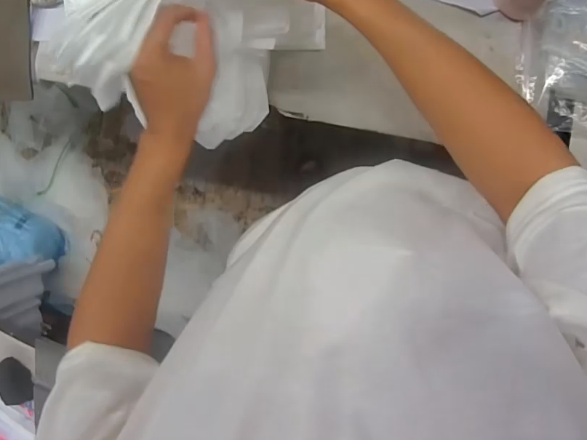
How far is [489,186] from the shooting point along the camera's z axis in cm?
34.4

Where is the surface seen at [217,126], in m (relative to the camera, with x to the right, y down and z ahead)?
(-0.098, -0.120, 0.572)

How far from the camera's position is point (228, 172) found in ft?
4.824

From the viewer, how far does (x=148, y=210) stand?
40.6 centimetres

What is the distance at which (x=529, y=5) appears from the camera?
1.565ft

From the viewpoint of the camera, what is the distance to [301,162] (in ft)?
4.814

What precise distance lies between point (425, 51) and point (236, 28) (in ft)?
0.779

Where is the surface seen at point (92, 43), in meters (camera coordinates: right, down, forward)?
(-0.179, -0.153, 0.349)

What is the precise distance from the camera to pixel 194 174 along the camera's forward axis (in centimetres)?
147.4

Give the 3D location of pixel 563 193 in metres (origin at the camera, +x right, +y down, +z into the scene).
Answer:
(0.192, -0.011, 0.278)

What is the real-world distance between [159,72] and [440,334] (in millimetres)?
310

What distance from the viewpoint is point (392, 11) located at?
13.11 inches

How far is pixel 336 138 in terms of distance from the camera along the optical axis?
1.477 meters

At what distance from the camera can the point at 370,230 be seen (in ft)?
1.201

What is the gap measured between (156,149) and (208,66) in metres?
0.090

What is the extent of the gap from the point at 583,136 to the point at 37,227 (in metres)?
1.721
